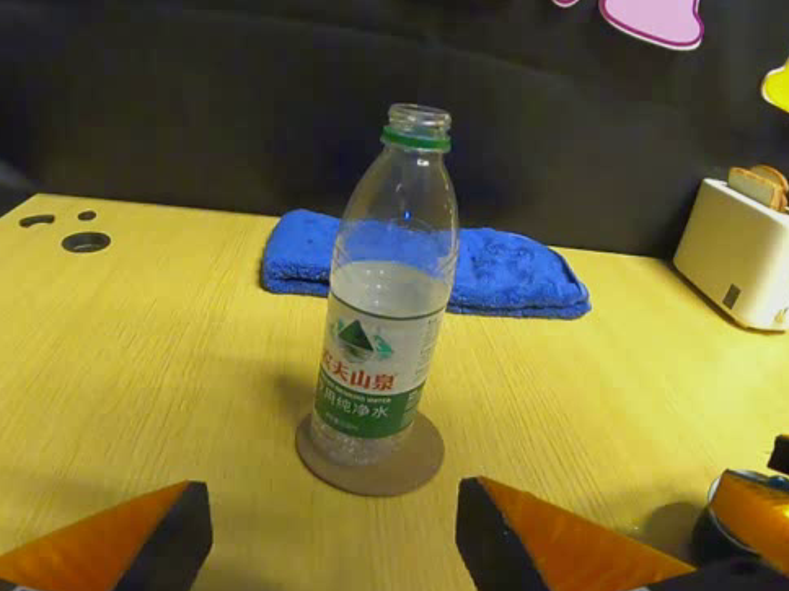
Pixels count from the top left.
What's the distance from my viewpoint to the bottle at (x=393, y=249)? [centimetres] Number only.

23.7

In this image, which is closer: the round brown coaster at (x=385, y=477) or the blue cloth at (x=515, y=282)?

round brown coaster

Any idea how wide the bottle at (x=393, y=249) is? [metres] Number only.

0.057

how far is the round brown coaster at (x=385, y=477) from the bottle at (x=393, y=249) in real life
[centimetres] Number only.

16.5

